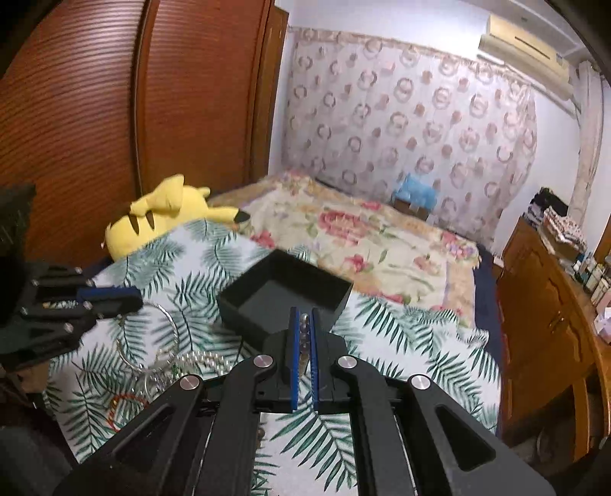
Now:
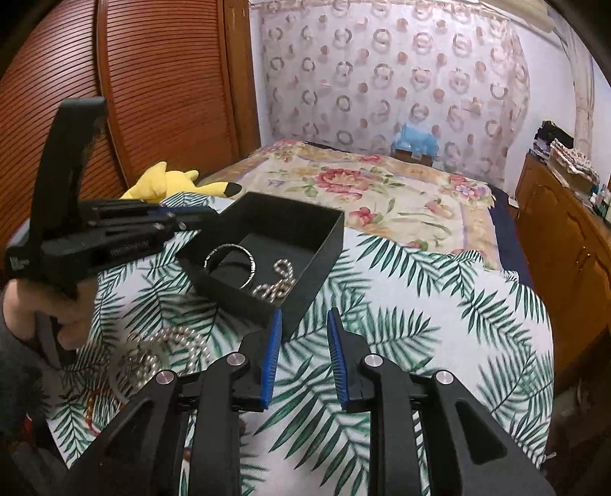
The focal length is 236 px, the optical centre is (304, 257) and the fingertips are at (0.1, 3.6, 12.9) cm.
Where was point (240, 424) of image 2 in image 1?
[259, 432]
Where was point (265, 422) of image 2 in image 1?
[279, 431]
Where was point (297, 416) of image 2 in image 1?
[303, 428]
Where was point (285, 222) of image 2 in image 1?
[302, 279]
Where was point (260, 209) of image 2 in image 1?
[282, 265]
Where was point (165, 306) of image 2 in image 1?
[193, 331]
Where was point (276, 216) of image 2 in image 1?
[296, 273]
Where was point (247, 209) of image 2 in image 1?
[272, 263]
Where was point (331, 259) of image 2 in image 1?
[336, 316]
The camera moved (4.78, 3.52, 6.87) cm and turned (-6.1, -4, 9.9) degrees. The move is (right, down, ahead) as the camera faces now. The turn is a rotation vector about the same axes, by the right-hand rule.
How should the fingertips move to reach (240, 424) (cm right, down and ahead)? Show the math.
Same point in image 1: (259, 432)
Lens distortion: too large to triangulate
Depth ≈ 14.5 cm
Right of the camera ≈ -5.0 cm
Down from the camera ≈ 13.1 cm
Offset = (right, down, depth) − fingertips = (-5.0, 13.1, 14.5) − (0.1, 3.6, 12.9) = (-5.1, 9.5, 1.6) cm
Between the fingers? no
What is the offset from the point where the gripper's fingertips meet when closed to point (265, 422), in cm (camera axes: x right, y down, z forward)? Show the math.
Same point in image 1: (279, 431)
Lens distortion: too large to triangulate
Depth ≈ 14.7 cm
Right of the camera ≈ -3.1 cm
Down from the camera ≈ 12.8 cm
Offset = (right, down, depth) − fingertips = (-3.1, 12.8, 14.7) − (0.1, 3.6, 12.9) = (-3.2, 9.2, 1.8) cm
Between the fingers? no
